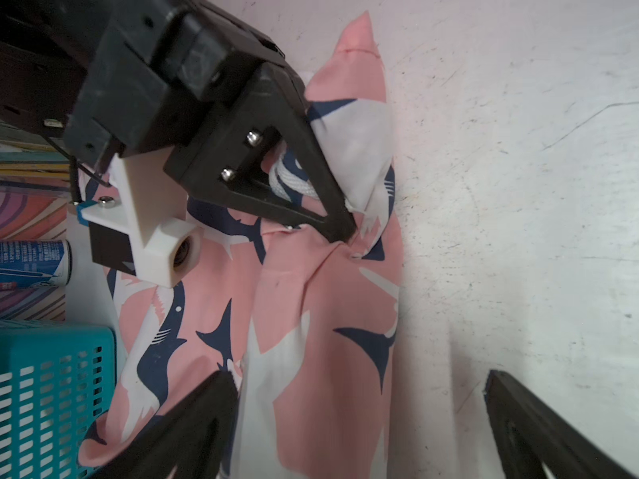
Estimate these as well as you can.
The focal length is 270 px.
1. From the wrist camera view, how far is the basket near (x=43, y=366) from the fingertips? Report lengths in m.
0.361 m.
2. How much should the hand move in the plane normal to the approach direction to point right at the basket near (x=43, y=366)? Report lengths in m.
Left by 0.311 m, then down by 0.140 m.
